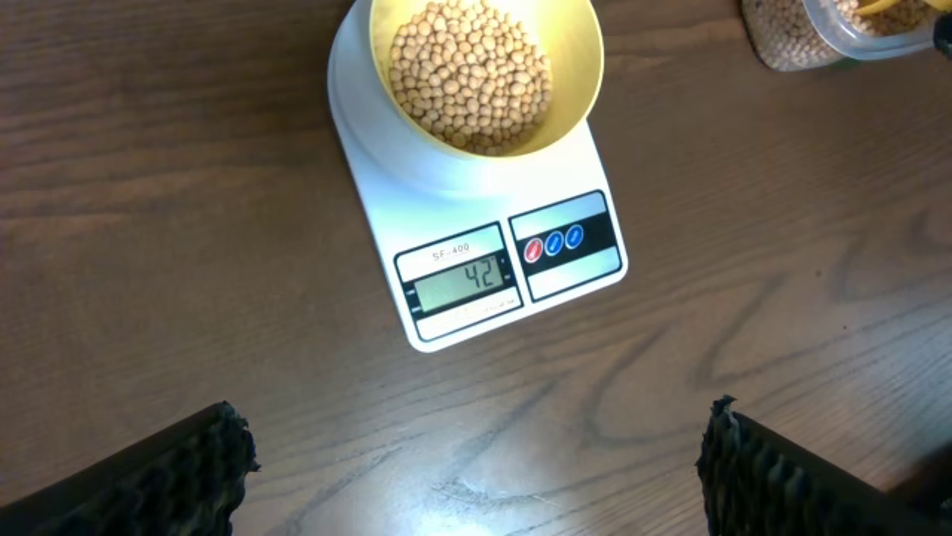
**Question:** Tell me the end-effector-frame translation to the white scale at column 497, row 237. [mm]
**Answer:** right by 11 mm / down by 40 mm / forward by 201 mm

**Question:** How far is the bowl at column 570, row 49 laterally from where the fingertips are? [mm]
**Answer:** right by 50 mm

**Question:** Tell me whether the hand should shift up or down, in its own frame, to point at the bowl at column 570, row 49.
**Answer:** up

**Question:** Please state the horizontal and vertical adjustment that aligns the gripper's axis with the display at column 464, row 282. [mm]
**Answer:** left by 9 mm / down by 63 mm

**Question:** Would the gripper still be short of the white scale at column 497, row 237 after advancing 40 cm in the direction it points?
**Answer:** no

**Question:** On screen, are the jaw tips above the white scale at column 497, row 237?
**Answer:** no

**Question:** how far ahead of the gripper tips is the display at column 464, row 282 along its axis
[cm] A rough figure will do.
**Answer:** approximately 19 cm

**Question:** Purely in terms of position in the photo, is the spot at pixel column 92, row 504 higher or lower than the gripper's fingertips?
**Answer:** lower

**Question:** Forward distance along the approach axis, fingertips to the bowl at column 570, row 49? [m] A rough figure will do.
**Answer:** approximately 0.22 m

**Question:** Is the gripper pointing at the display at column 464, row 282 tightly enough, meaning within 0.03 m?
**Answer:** no

